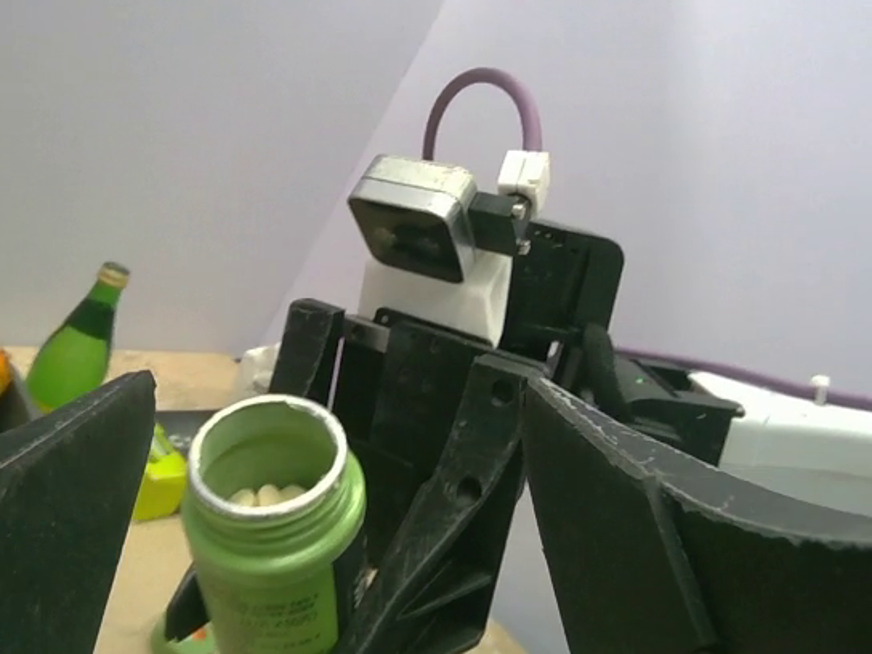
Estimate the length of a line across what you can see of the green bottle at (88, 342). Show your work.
Actual span ≈ 5.6 cm
Opposite edges: (63, 323), (110, 359)
Apparent span = √((110 − 63)² + (359 − 323)²) = 59 px
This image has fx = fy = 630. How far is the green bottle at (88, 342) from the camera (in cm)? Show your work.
Distance from the camera = focal length × actual span ÷ apparent span = 630 × 5.6 ÷ 59 = 59.8 cm
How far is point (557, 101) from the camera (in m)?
0.784
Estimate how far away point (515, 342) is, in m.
0.286
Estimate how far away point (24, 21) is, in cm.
55.5
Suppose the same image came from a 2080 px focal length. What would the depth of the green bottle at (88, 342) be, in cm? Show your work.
Distance from the camera = focal length × actual span ÷ apparent span = 2080 × 5.6 ÷ 59 = 197.4 cm
